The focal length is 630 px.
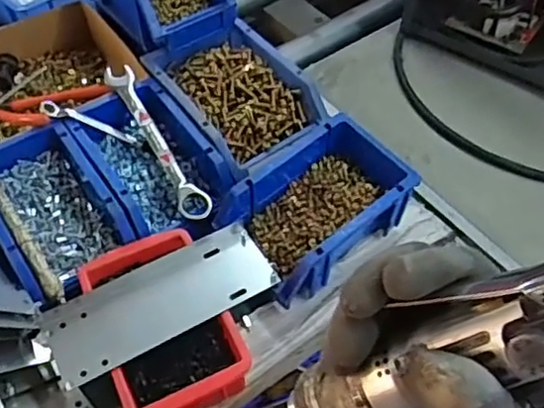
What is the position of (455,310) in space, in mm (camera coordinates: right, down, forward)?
(77, 44, 267)

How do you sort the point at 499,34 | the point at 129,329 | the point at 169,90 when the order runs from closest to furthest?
the point at 129,329 → the point at 169,90 → the point at 499,34

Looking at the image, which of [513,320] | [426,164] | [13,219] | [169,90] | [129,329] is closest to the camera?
[513,320]

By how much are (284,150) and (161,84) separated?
5.67 inches

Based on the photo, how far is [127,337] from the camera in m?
0.483

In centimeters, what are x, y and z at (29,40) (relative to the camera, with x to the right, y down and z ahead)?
(-28.0, -18.9, 72.4)

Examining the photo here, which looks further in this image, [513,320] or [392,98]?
[392,98]

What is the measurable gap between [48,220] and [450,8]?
53.3 cm

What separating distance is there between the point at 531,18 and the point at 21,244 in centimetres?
62.9

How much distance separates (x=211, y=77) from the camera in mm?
645

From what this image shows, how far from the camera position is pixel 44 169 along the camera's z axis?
1.985 ft

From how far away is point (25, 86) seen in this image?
2.338 feet

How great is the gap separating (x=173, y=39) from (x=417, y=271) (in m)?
0.465

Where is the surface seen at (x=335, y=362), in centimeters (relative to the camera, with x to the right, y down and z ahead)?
(2.7, 6.9, 27.6)

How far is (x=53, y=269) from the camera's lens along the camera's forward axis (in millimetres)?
549

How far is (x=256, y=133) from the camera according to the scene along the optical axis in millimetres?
619

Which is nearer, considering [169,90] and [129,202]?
[129,202]

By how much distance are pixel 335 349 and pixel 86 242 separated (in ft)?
1.155

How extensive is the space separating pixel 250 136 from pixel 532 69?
0.378 meters

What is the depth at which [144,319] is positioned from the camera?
0.494 metres

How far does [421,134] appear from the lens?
0.718m

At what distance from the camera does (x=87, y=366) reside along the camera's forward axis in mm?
468
